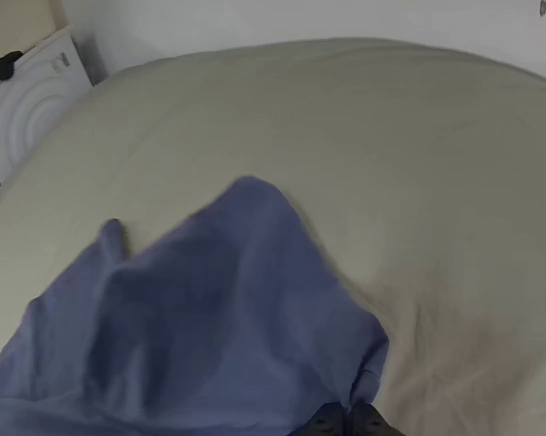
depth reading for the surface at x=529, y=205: 174 millimeters
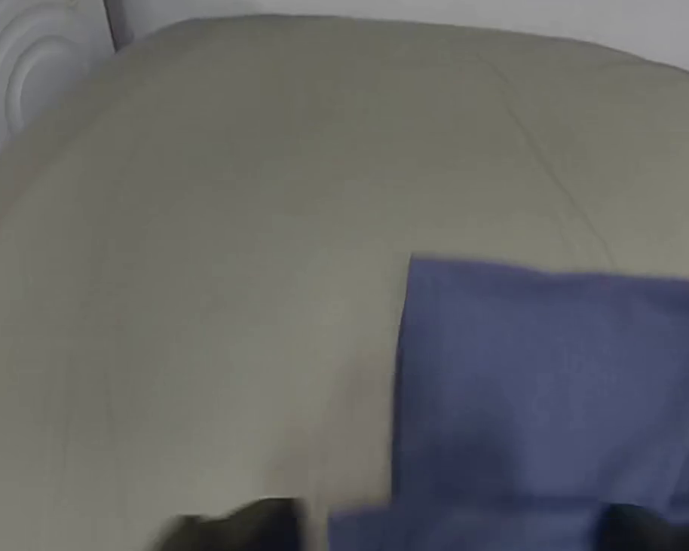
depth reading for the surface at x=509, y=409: 187 millimeters
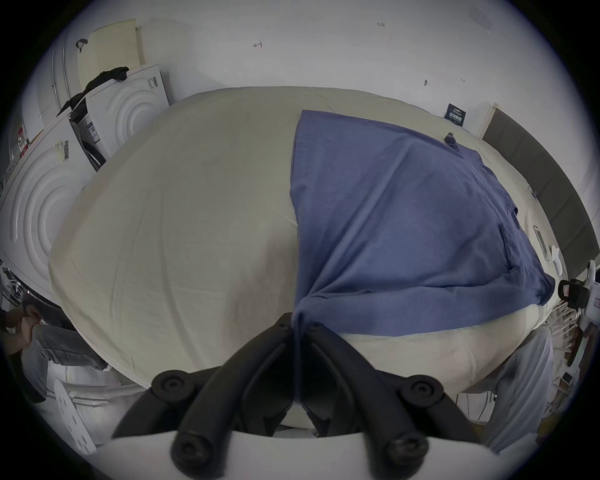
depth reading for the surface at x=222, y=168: 253 millimeters
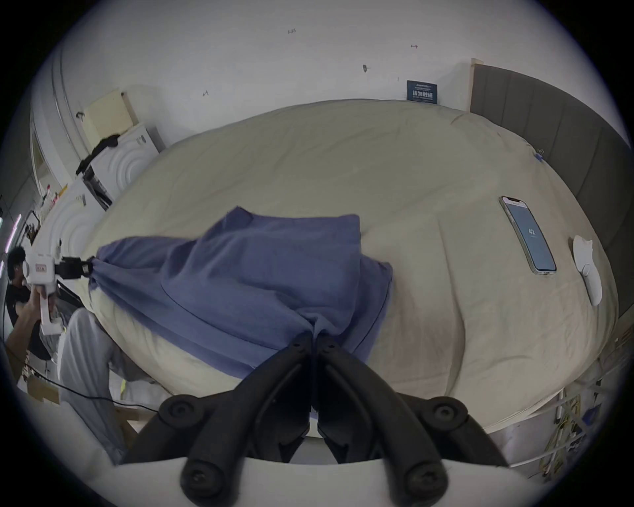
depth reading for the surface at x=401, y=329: 141 millimeters
